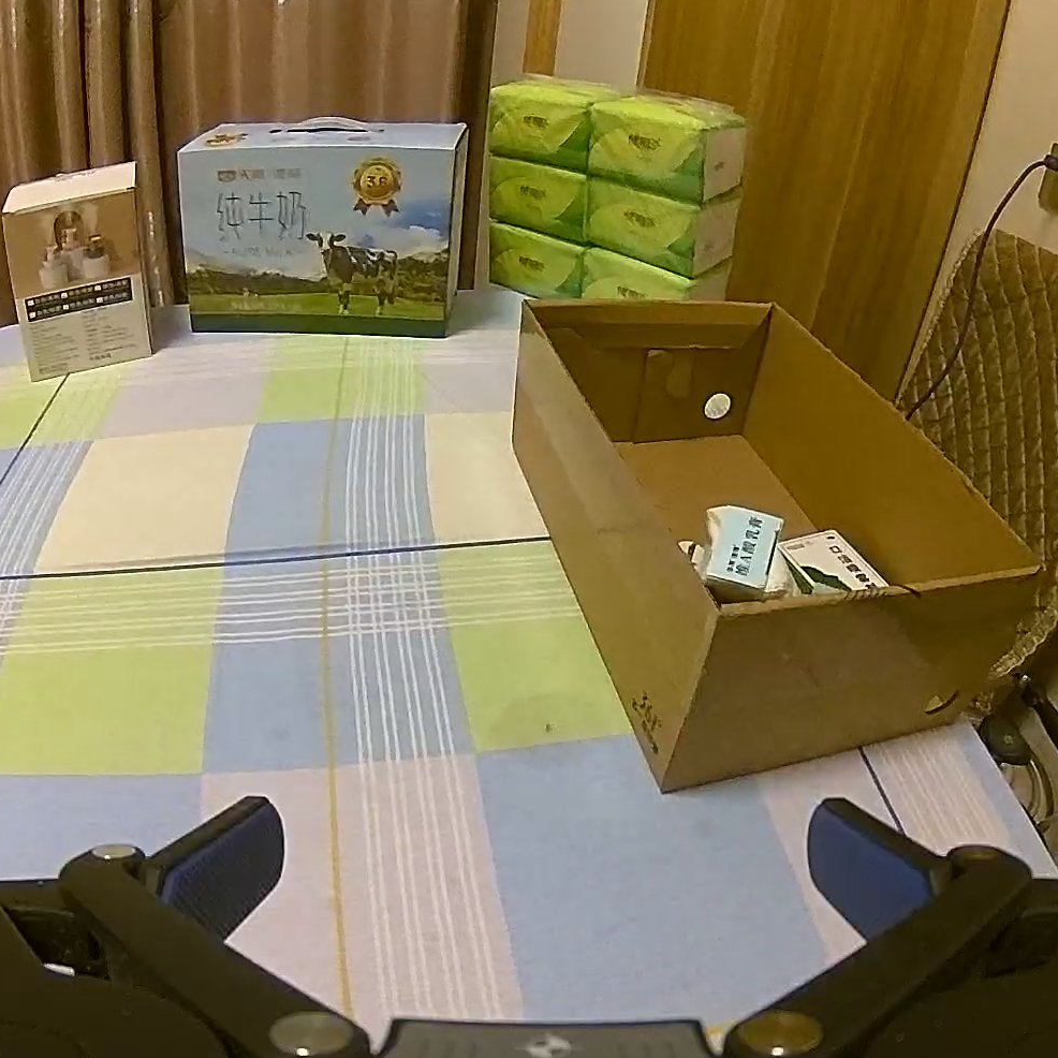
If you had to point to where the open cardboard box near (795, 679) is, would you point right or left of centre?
right

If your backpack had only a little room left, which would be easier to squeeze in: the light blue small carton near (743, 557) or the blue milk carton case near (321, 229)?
the light blue small carton

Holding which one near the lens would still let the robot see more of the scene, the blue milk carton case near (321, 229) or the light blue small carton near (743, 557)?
the light blue small carton

